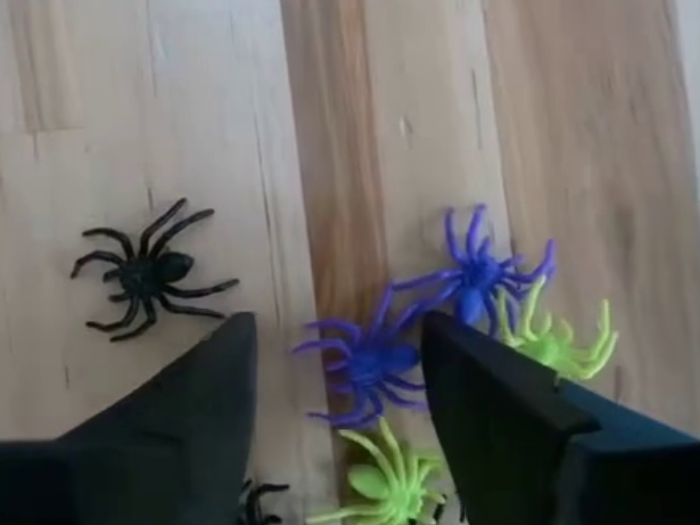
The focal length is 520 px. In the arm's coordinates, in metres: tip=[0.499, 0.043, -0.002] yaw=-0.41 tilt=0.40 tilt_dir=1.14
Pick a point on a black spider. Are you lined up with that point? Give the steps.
Black spider: pixel (151, 268)
Spot straight below the gripper: (347, 331)
Offset right in the picture ≈ -0.041 m
Offset up in the picture ≈ 0.014 m
Picture right, in the arm's axes = (cos(yaw), sin(yaw)) = (cos(-0.41), sin(-0.41)) = (0.917, -0.399)
Picture up, in the arm's axes = (-sin(yaw), cos(yaw)) = (0.399, 0.917)
Move = offset right × picture right + offset up × picture up = -0.041 × (0.917, -0.399) + 0.014 × (0.399, 0.917) = (-0.032, 0.029) m
Goal = tip + move = (0.499, 0.043) + (-0.032, 0.029) = (0.467, 0.072) m
Distance to move = √((-0.032)² + 0.029²) = 0.043 m
Lined up (within 0.02 m)? 0.043 ≥ 0.02, so no
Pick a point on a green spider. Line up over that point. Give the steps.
Green spider: pixel (388, 482)
Spot straight below the gripper: (347, 331)
Offset right in the picture ≈ 0.009 m
Offset up in the picture ≈ -0.032 m
Picture right, in the arm's axes = (cos(yaw), sin(yaw)) = (cos(-0.41), sin(-0.41)) = (0.917, -0.399)
Picture up, in the arm's axes = (-sin(yaw), cos(yaw)) = (0.399, 0.917)
Move = offset right × picture right + offset up × picture up = 0.009 × (0.917, -0.399) + (-0.032) × (0.399, 0.917) = (-0.005, -0.033) m
Goal = tip + move = (0.499, 0.043) + (-0.005, -0.033) = (0.494, 0.010) m
Distance to move = √((-0.005)² + (-0.033)²) = 0.033 m
Lined up before moving (within 0.02 m)? 0.033 ≥ 0.02, so no
